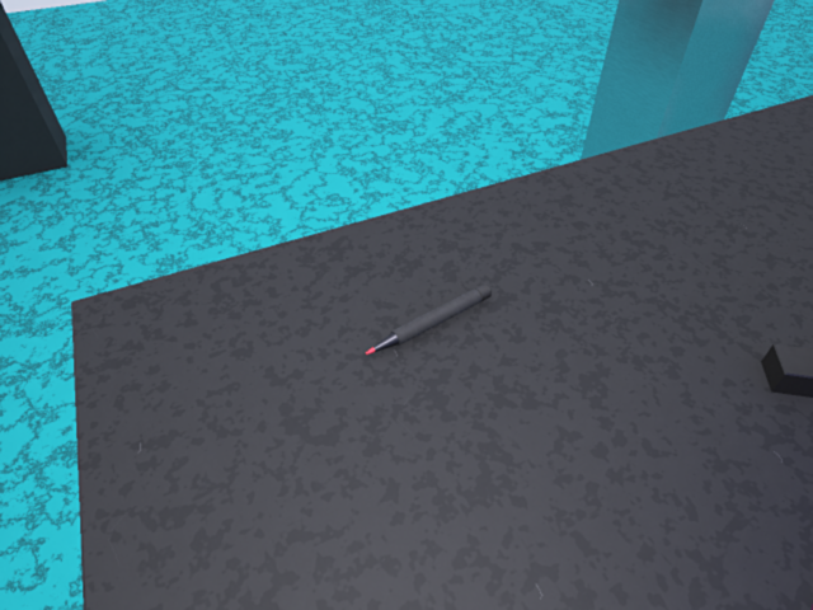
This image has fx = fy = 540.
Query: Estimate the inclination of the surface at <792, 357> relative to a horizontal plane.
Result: 0°
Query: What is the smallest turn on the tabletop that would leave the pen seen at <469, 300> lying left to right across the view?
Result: 35°
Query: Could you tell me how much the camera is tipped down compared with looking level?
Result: 44°
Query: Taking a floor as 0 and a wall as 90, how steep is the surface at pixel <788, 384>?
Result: 90°
